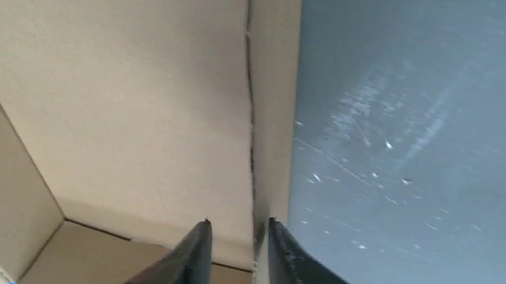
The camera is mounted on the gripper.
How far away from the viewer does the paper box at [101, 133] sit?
21.3 centimeters.
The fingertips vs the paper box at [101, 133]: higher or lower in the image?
Lower.
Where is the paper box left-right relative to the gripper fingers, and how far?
Left: 8.1 centimeters.
